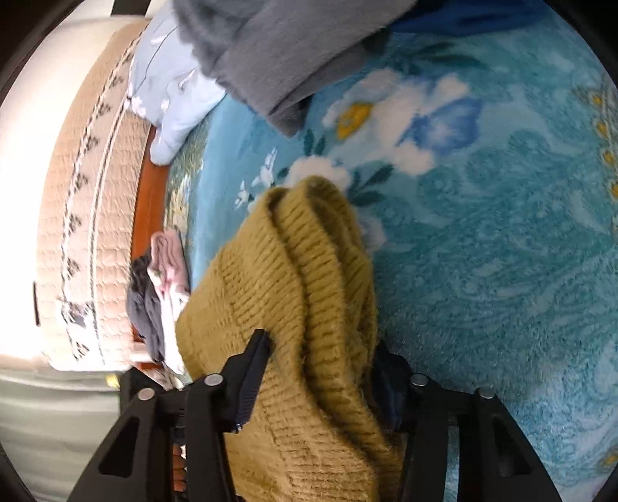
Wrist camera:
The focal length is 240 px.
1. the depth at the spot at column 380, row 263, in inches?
Approximately 4 in.
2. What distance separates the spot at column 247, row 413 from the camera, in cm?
Approximately 7 cm.
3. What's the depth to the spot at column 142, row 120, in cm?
Approximately 62 cm.
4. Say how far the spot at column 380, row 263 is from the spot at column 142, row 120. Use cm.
Approximately 105 cm.
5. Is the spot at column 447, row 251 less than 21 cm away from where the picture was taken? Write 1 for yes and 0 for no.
1
